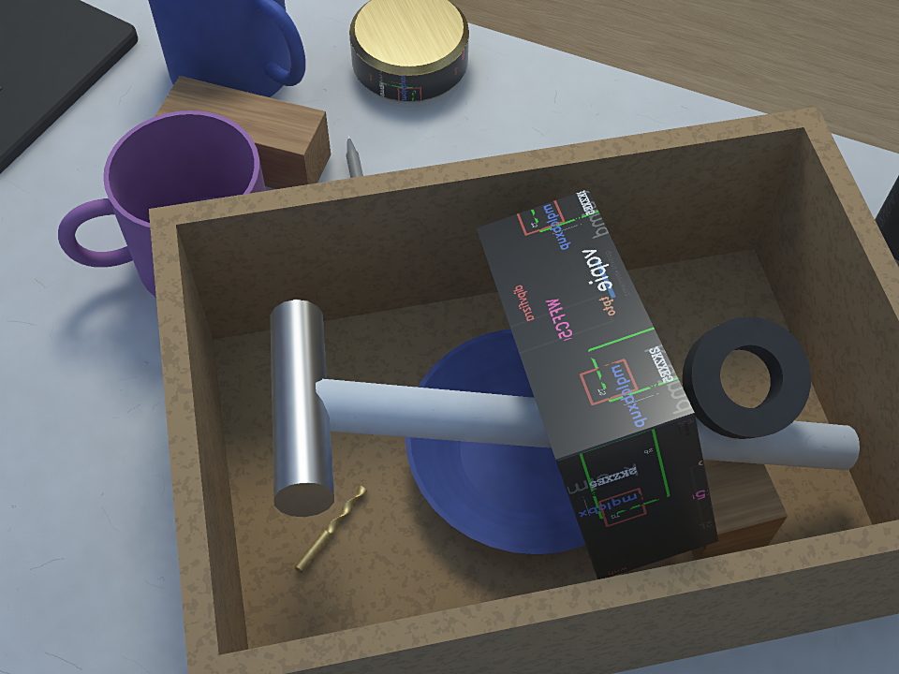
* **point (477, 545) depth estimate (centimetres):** 62.8
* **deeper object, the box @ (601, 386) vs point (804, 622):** point (804, 622)
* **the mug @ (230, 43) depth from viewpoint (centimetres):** 74.9
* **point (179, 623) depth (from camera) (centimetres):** 60.7
